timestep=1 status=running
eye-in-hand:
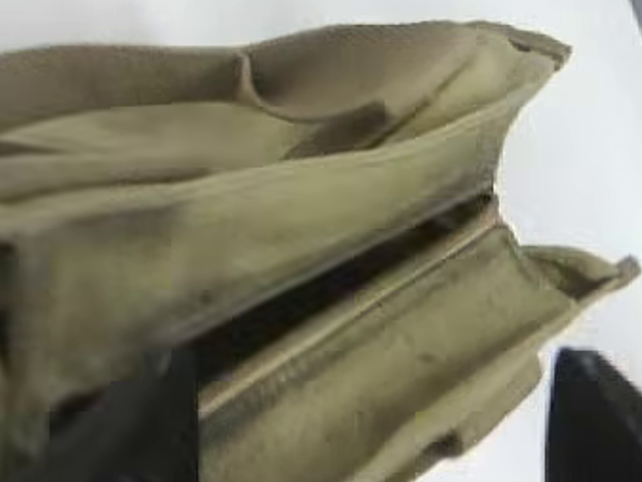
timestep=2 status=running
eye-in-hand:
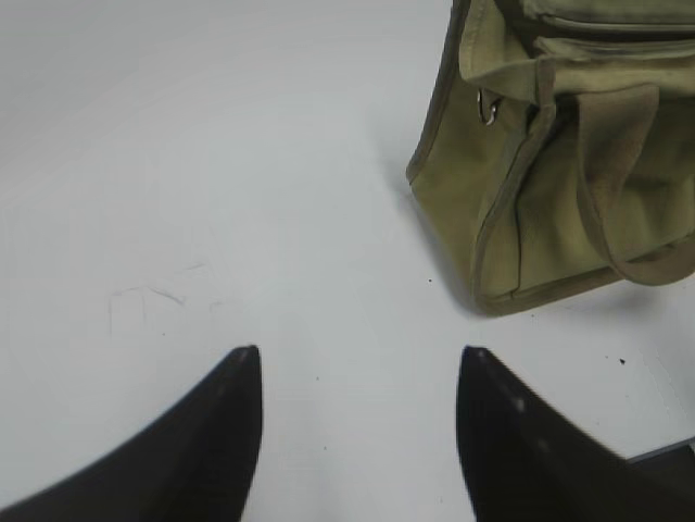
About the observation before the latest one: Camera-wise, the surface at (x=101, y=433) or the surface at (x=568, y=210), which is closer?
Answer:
The surface at (x=101, y=433)
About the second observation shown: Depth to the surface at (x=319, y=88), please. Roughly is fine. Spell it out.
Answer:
Five hundred thirty-two millimetres
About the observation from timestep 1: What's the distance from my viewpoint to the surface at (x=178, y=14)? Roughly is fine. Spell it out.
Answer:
Three hundred thirty millimetres
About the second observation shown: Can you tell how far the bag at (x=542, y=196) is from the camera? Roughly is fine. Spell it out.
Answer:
Two hundred ninety-five millimetres
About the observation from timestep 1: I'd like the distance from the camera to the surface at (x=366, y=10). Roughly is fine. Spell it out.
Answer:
Four hundred twelve millimetres
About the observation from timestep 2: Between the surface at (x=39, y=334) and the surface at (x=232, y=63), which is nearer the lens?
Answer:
The surface at (x=39, y=334)
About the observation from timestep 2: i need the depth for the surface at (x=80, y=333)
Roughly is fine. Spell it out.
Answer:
Three hundred forty millimetres
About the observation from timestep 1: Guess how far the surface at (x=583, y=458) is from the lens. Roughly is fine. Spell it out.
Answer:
One hundred five millimetres
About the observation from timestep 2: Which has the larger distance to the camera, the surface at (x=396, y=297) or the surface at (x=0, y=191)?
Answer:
The surface at (x=0, y=191)
